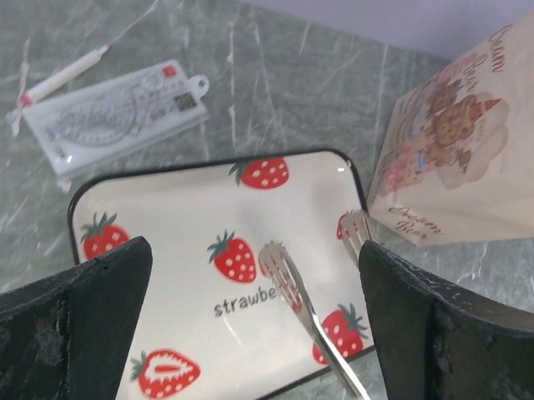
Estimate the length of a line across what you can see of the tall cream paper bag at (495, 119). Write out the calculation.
True size ≈ 23.9 cm
Edges: (495, 32), (495, 238)
Size in pixels = 238 - 32 = 206 px
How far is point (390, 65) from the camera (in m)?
0.589
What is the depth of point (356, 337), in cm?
45.7
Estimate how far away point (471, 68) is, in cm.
42.2
